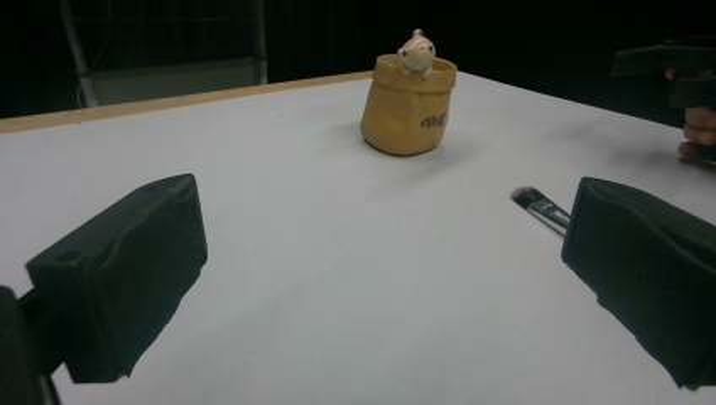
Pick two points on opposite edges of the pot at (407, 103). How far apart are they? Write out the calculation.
Physical span ≈ 7.2 cm
Edge pixels: (397, 154), (414, 73)
Span in pixels = √((414 - 397)² + (154 - 73)²) = 83 px
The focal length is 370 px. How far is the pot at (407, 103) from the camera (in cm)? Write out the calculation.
Depth = focal length × physical span / span in pixels = 370 × 7.2 / 83 = 32.1 cm
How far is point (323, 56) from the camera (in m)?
2.012
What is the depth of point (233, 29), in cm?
170.6
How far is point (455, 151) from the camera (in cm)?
37.3
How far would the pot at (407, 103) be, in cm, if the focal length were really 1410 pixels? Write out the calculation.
Depth = focal length × physical span / span in pixels = 1410 × 7.2 / 83 = 122.3 cm
